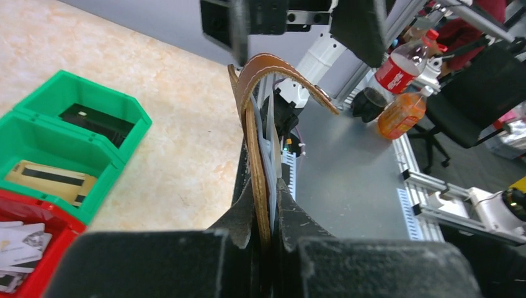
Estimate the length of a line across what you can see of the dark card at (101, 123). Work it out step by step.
Real size: about 12.6 cm
Edge pixels: (69, 107), (126, 136)
Size in pixels = sqrt((126 - 69)^2 + (136 - 107)^2) = 64 px
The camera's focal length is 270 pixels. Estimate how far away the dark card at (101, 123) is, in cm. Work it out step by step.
Distance from the camera = focal length * real size / size in pixels = 270 * 12.6 / 64 = 53.2 cm
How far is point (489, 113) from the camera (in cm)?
229.1
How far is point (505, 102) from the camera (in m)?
2.221
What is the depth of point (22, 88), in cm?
53.2
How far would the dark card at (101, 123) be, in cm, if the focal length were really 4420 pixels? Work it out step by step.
Distance from the camera = focal length * real size / size in pixels = 4420 * 12.6 / 64 = 870.2 cm
